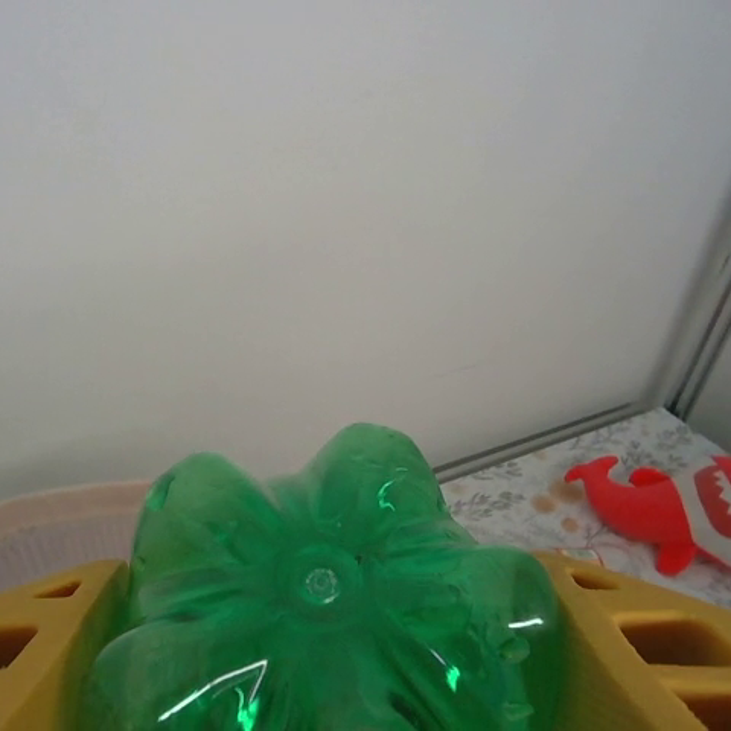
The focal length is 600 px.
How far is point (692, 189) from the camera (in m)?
0.745
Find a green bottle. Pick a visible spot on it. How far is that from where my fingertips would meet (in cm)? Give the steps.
Where the fingertips would meet: pixel (322, 589), depth ≈ 9.3 cm
Green bottle: pixel (314, 600), depth ≈ 6.9 cm
Forward = object depth - fingertip depth = 6.9 - 9.3 = -2.4 cm
Right of the fingertips ≈ -0.1 cm
Down from the fingertips ≈ -0.8 cm
Straight-line distance = √(forward² + right² + down²) = √((-2.4)² + (-0.1)² + (-0.8)²) = 2.5 cm
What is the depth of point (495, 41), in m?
0.522
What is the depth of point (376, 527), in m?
0.078
